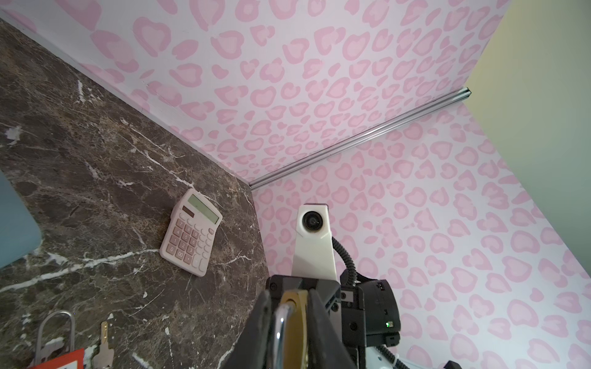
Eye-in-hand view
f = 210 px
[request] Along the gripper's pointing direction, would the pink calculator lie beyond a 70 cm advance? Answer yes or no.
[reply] no
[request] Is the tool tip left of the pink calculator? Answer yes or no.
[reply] no
